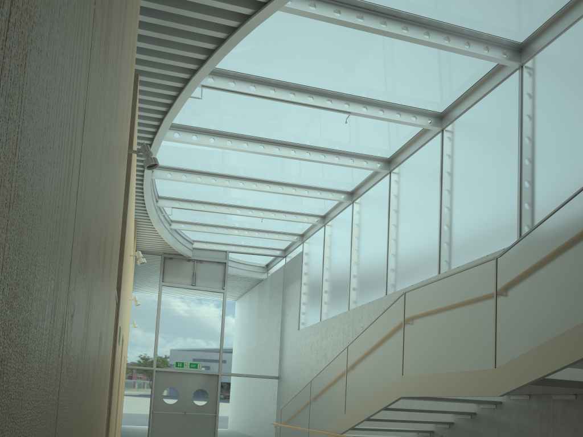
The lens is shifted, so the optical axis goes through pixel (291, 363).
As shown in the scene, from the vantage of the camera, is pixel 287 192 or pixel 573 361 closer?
pixel 573 361

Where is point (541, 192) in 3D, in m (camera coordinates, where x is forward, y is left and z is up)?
(5.94, -3.07, 2.10)

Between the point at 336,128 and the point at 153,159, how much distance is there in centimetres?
555

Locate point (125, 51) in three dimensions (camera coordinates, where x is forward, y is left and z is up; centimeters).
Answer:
(213, 73, 138)

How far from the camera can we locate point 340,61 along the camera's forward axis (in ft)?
21.7

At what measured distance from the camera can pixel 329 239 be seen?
491 inches

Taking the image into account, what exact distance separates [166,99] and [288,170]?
3.84 metres

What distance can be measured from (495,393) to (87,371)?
11.8 feet

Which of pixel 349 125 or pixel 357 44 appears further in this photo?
pixel 349 125

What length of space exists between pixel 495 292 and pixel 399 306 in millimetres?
1624

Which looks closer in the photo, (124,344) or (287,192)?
(124,344)

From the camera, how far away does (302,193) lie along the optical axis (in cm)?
1087

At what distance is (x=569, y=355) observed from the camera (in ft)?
11.5

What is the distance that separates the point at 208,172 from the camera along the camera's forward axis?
1012 cm

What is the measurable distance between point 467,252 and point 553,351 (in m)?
3.91

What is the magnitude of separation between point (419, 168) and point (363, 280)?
257cm

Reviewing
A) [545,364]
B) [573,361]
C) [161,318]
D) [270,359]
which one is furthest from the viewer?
[270,359]

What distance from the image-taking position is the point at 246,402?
15351mm

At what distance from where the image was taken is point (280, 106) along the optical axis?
7.70m

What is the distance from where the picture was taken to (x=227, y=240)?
15.1 metres

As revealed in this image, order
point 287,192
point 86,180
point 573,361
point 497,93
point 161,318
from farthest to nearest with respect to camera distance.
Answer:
point 161,318 → point 287,192 → point 497,93 → point 573,361 → point 86,180

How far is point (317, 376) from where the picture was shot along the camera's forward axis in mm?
8258

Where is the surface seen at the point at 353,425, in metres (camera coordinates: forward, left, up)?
(6.75, -0.87, -0.87)
